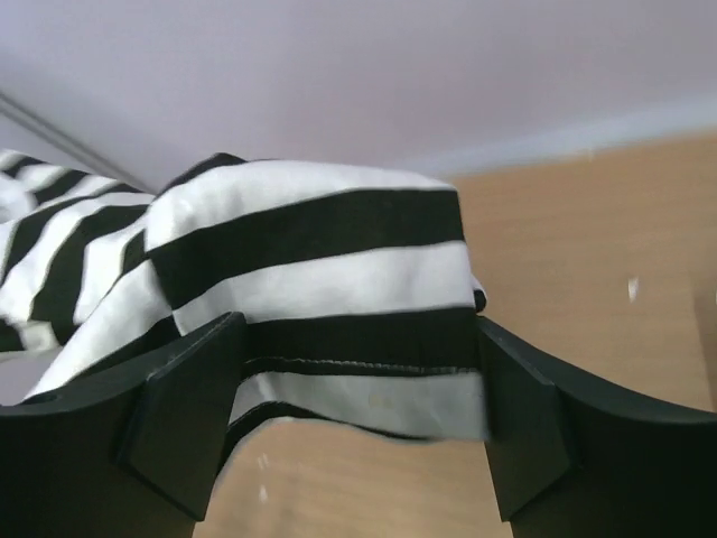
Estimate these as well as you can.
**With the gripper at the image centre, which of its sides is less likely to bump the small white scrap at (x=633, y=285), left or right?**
left

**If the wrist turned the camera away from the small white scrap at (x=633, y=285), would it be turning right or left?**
left

